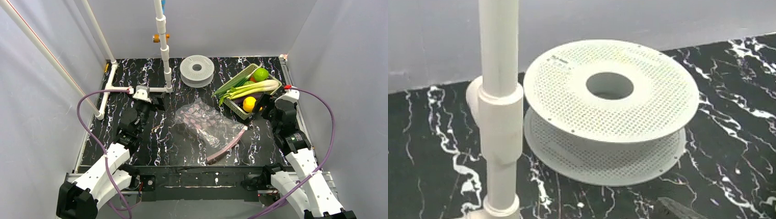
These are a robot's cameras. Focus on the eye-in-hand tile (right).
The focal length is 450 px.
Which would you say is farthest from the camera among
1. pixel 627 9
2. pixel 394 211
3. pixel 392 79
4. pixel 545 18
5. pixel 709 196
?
pixel 627 9

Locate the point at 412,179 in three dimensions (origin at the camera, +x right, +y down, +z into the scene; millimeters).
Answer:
(-189, 78, 478)

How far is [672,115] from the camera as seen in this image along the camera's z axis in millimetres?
496

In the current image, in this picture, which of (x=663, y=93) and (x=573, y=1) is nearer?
(x=663, y=93)

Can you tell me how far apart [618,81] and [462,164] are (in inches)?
8.20

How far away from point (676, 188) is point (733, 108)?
17.6cm

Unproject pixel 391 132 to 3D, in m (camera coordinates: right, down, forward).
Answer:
(-0.237, 0.027, 0.536)

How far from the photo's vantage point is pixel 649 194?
49.2cm

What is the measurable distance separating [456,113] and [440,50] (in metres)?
0.09

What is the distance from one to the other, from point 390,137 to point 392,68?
10.5 cm

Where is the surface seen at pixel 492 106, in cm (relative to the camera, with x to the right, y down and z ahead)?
(-6.4, -0.2, 31.8)

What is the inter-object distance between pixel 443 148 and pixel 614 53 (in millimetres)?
243

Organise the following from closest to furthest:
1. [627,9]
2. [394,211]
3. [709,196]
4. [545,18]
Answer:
[394,211]
[709,196]
[545,18]
[627,9]

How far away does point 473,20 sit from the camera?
590mm

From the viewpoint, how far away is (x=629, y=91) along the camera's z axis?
0.54 m

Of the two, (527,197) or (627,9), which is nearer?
(527,197)

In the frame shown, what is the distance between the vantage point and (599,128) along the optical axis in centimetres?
47.1

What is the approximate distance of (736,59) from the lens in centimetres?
72.2

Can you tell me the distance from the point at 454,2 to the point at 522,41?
0.375 feet

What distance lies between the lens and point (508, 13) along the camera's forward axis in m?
0.28

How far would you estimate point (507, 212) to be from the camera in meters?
0.40

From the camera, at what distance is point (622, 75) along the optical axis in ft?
1.81

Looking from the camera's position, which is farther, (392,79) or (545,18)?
(545,18)
